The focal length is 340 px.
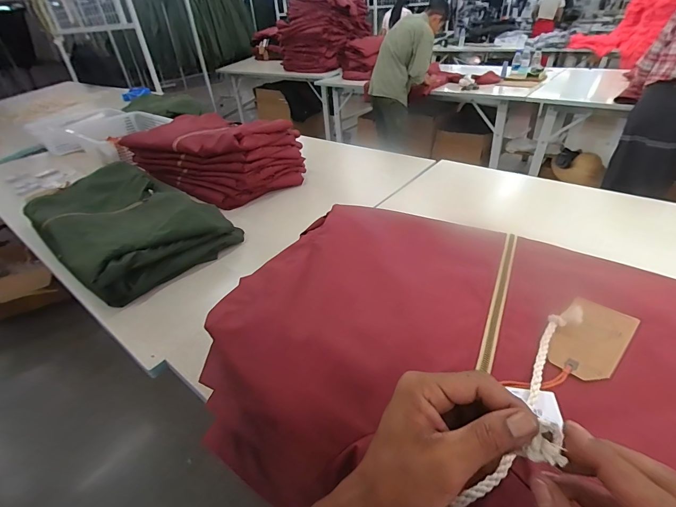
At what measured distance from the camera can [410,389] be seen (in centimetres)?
23.7

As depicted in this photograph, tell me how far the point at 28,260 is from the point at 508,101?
9.961 feet

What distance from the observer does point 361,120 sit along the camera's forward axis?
9.098ft

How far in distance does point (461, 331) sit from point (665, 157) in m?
2.09

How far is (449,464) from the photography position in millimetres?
203

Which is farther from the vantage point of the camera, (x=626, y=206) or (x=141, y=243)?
(x=626, y=206)

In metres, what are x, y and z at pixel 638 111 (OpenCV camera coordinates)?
(1.480, -0.697, 1.683)

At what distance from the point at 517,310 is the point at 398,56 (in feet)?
7.46

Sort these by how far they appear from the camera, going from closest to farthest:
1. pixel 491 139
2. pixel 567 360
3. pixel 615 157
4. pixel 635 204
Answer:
pixel 567 360
pixel 635 204
pixel 615 157
pixel 491 139

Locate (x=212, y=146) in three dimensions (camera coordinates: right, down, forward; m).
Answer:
(-0.391, -0.335, 1.069)

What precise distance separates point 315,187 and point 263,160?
217mm

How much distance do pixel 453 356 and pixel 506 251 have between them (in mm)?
189

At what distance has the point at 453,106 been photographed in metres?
2.53

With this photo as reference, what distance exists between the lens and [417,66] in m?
2.23

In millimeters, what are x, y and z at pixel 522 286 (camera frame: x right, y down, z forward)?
(222, 40, 411)

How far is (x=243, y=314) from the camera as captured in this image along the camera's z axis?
1.273ft

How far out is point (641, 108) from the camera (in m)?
1.67

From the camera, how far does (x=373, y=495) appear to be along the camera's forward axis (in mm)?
217

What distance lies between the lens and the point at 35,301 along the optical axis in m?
1.78

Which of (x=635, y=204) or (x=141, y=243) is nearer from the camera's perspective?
(x=141, y=243)

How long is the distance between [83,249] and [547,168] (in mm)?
2568

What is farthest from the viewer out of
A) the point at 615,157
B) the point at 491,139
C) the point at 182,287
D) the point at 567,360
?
the point at 491,139

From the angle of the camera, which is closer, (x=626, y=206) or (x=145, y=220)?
(x=145, y=220)
